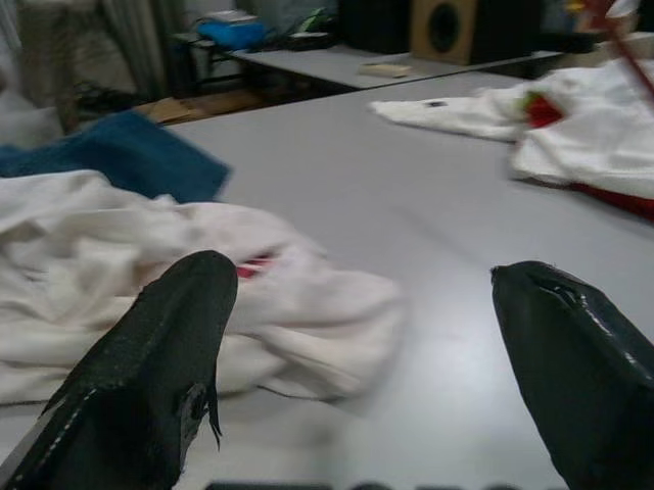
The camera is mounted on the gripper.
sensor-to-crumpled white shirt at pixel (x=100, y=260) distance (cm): 21.7
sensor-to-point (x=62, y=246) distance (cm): 24.1
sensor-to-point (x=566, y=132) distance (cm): 45.4
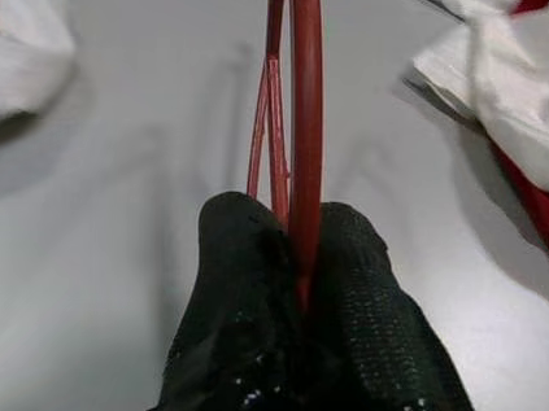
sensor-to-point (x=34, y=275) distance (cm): 19.7
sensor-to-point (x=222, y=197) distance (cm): 9.0
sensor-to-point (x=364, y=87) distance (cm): 34.0
